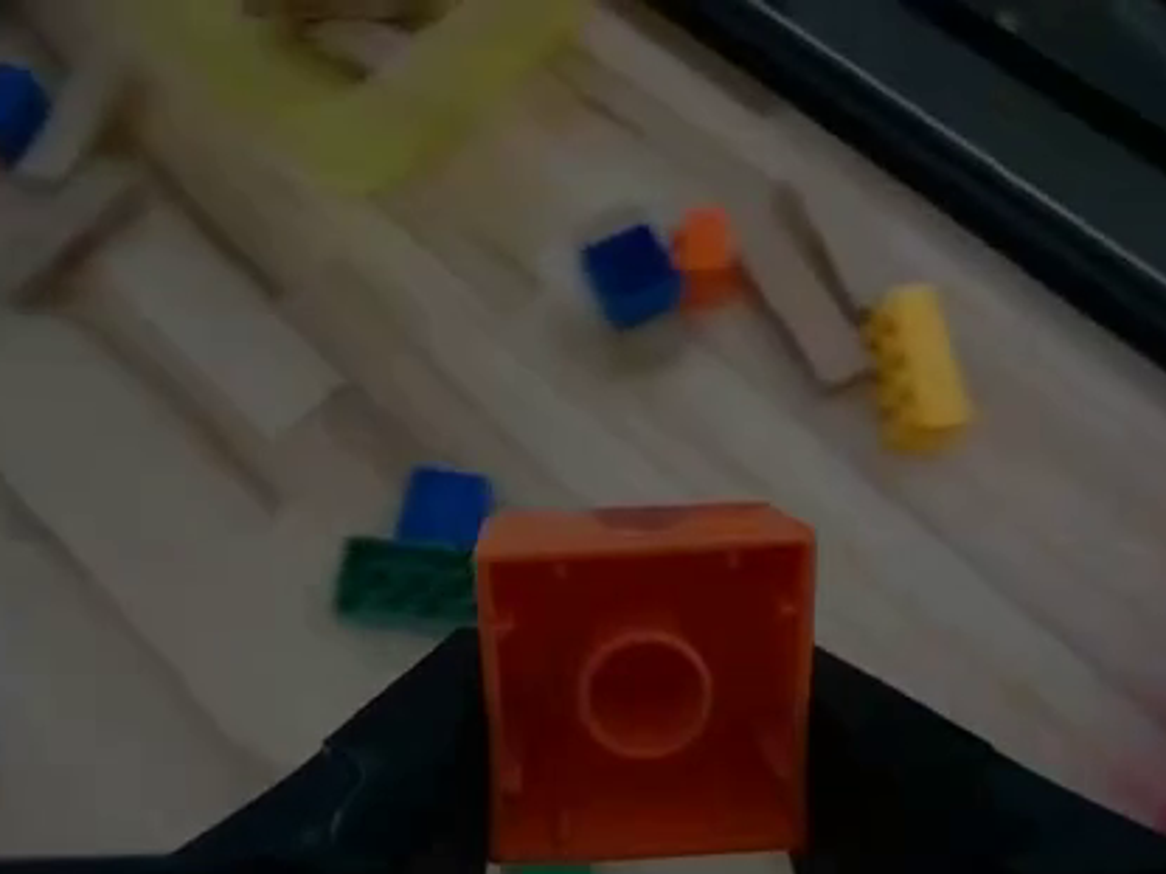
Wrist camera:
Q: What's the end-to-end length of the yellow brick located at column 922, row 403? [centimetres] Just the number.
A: 6.8
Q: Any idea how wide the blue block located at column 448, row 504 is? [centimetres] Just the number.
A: 3.4
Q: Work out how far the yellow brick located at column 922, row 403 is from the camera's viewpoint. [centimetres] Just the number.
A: 36.3
